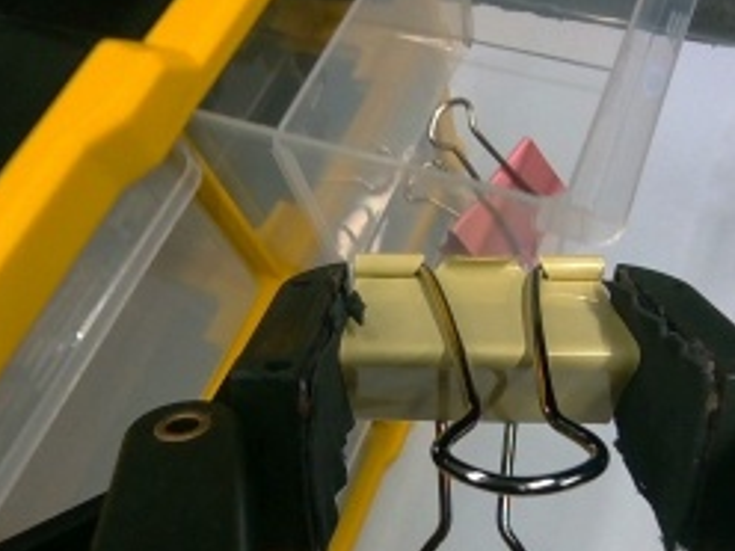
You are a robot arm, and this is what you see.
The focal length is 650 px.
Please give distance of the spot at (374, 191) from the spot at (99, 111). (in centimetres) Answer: They're about 6 cm apart.
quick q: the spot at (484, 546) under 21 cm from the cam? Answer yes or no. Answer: no
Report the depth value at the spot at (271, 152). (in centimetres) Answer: The depth is 15 cm.
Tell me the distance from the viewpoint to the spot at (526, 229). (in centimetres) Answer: Roughly 14 cm.
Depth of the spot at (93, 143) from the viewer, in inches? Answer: Roughly 5 in.
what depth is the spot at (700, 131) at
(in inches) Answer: That's 18 in.
